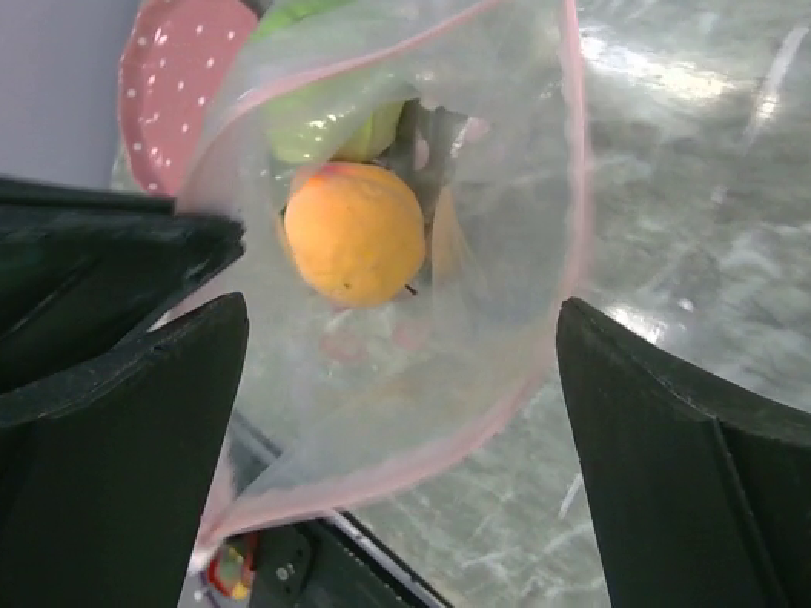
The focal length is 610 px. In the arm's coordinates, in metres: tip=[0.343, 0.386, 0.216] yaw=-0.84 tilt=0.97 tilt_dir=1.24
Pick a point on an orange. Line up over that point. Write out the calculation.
Orange: pixel (354, 220)
Going straight down, the gripper lands at: (637, 250)
Gap right in the image: about -0.119 m
Gap up in the image: about 0.015 m
Image right, in the arm's axes = (cos(yaw), sin(yaw)) = (cos(-0.84), sin(-0.84)) = (0.667, -0.745)
Image up, in the arm's axes = (-sin(yaw), cos(yaw)) = (0.745, 0.667)
Move = gap right * image right + gap up * image up = -0.119 * (0.667, -0.745) + 0.015 * (0.745, 0.667) = (-0.068, 0.099) m
Target = tip + move = (0.343, 0.386) + (-0.068, 0.099) = (0.275, 0.485) m
Distance to move = sqrt((-0.068)^2 + 0.099^2) = 0.120 m
Lined up to begin with (within 0.02 m)? 0.120 >= 0.02, so no
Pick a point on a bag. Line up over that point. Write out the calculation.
Bag: pixel (378, 386)
Going straight down, the gripper lands at: (637, 250)
Gap right in the image: about -0.169 m
Gap up in the image: about -0.102 m
Image right, in the arm's axes = (cos(yaw), sin(yaw)) = (cos(-0.84), sin(-0.84)) = (0.667, -0.745)
Image up, in the arm's axes = (-sin(yaw), cos(yaw)) = (0.745, 0.667)
Move = gap right * image right + gap up * image up = -0.169 * (0.667, -0.745) + (-0.102) * (0.745, 0.667) = (-0.189, 0.058) m
Target = tip + move = (0.343, 0.386) + (-0.189, 0.058) = (0.154, 0.444) m
Distance to move = sqrt((-0.189)^2 + 0.058^2) = 0.198 m
Lined up to begin with (within 0.02 m)? 0.198 >= 0.02, so no
